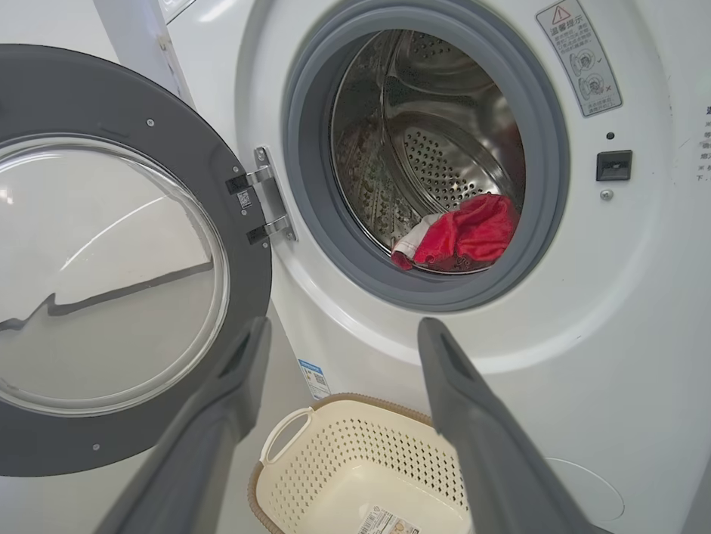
Estimate the distance from the camera to the basket seen at (363, 466). Give it in centimeters. Just the number. Answer: 58.5
Estimate the distance from the camera to point (623, 144). Give it in centimeters. Just the number. Answer: 25.9
Estimate the distance from the camera to point (634, 305). Give it in centimeters. Just the number. Answer: 29.0
Estimate the distance from the camera to point (710, 450). Give it in centimeters. Just the number. Answer: 30.6
Estimate the distance from the camera to point (305, 89). Give it in centimeters. Just the number. Answer: 39.1
